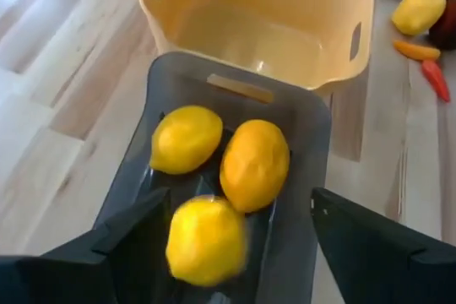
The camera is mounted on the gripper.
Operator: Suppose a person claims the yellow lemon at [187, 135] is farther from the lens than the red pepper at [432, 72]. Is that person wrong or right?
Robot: Wrong
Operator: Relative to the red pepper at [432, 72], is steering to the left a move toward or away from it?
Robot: Away from
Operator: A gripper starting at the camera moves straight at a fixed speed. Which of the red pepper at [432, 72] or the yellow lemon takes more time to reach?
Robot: The red pepper
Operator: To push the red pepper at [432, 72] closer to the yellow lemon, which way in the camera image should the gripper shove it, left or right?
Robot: Left
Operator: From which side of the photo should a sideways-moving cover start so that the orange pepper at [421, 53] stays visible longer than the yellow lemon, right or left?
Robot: Left
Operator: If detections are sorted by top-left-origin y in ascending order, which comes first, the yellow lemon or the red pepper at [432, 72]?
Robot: The red pepper
